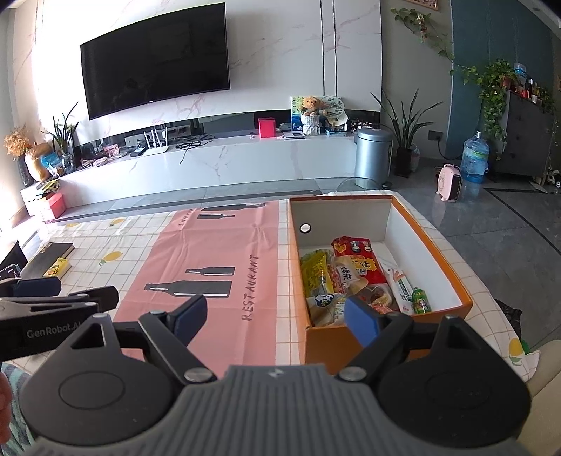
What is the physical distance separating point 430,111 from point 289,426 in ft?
8.468

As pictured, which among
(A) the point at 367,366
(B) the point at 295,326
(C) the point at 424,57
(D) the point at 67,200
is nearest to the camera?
(A) the point at 367,366

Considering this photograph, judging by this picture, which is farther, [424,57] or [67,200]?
[67,200]

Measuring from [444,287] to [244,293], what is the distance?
32.5 cm

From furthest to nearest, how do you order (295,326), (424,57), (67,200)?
(67,200)
(424,57)
(295,326)

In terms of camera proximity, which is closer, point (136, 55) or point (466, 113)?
point (136, 55)

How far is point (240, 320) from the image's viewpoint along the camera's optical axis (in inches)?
15.63

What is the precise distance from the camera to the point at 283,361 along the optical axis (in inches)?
13.12

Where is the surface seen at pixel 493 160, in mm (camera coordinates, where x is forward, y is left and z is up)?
(1851, -2126, 755)

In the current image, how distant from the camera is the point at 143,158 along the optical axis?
1696 millimetres

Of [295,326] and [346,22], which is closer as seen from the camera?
[295,326]

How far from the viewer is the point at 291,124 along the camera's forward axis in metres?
1.912

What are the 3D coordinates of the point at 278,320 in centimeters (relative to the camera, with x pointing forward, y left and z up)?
(39.5, -0.2, -13.0)

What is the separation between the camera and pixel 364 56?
1611 mm

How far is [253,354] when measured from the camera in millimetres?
344

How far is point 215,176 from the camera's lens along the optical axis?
1844mm

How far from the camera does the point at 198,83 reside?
5.213 ft

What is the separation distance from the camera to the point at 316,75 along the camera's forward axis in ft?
5.578

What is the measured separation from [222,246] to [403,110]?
2.086 meters

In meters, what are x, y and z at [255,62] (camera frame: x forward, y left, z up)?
(1.615, 0.164, 1.275)

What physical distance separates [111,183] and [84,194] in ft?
1.093

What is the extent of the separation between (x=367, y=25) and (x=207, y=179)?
1759mm
